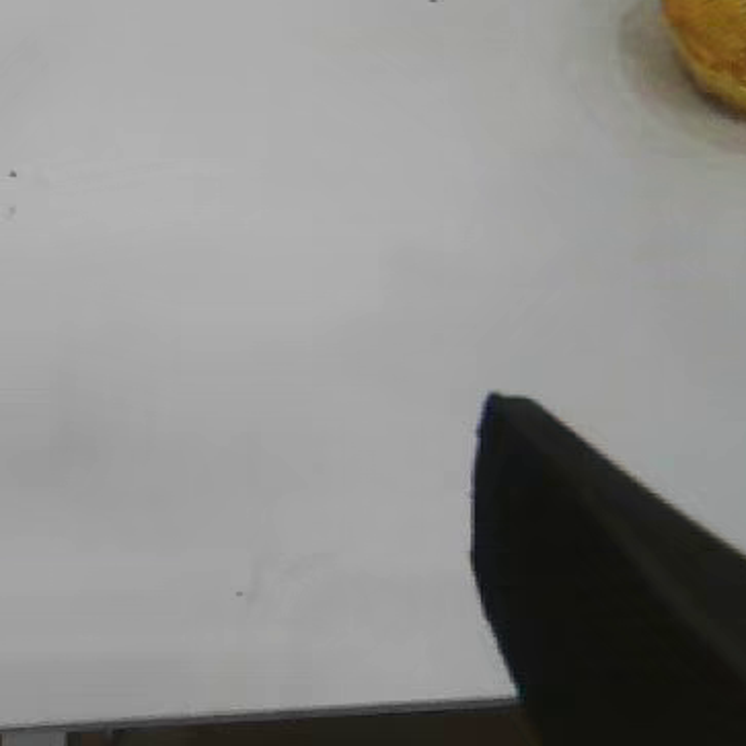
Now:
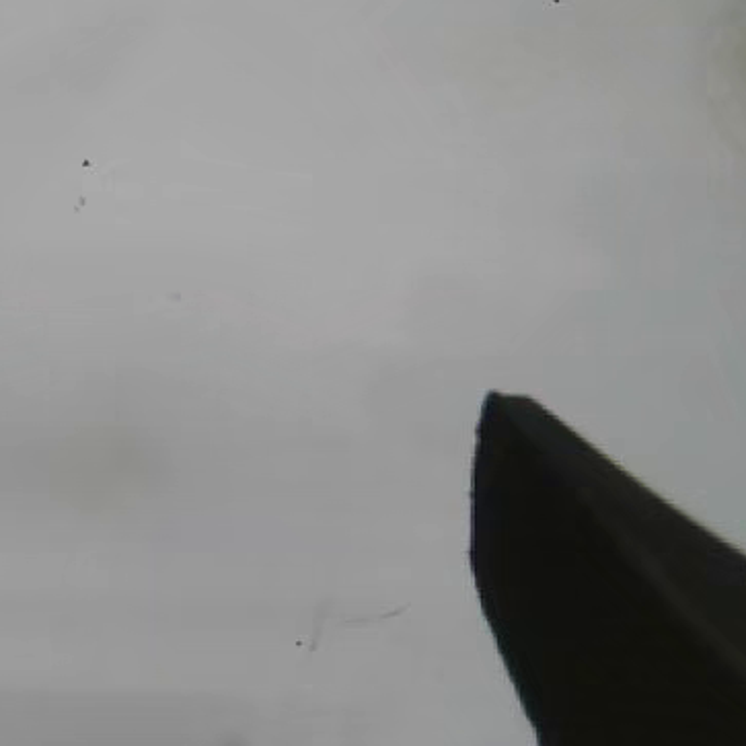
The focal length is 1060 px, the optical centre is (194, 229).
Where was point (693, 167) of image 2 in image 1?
[560, 144]
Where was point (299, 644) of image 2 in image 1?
[238, 594]
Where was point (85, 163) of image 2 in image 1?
[11, 174]
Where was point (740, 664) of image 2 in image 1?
on the gripper
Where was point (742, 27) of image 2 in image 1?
[598, 16]
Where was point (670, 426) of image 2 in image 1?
[551, 375]
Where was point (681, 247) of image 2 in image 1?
[553, 217]
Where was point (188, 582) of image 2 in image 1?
[135, 550]
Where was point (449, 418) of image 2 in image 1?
[359, 383]
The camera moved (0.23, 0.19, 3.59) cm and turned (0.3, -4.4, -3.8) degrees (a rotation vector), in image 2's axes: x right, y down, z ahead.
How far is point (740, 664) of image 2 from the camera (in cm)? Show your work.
Match in image 1: it moves with the camera, so can't triangulate
Estimated depth ≈ 7.1 cm
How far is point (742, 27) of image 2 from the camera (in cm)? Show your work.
Match in image 1: (598, 16)
Lens distortion: small
Corrected for the turn = (598, 16) rotated by (-0.3, 4.4, 3.8) degrees = (707, 46)
Parallax in x = 707 − 742 = -35 px
Pixels from centre = 707 − 194 = 513 px
Depth = (focal length × move right − pixels from centre × move ahead) / parallax = (1060 × 0.23 − 513 × 3.59) / (-35) = (243.8 − 1841.67) / (-35) = -1597.87 / (-35) = 45.7 cm
